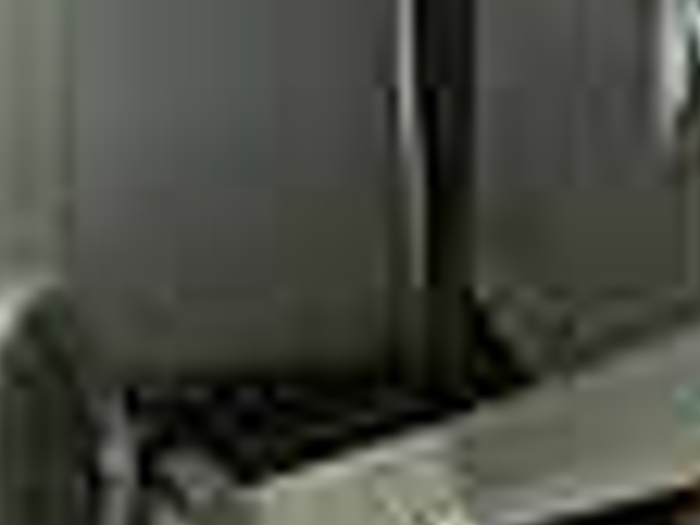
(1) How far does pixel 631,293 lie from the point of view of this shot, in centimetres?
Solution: 56.8
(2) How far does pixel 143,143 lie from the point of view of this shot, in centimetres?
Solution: 43.7
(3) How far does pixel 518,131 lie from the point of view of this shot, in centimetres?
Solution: 51.2
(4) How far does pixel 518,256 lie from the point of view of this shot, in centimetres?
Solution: 51.7
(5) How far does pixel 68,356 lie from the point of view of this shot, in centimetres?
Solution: 37.2
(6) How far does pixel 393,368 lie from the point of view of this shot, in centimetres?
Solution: 50.7
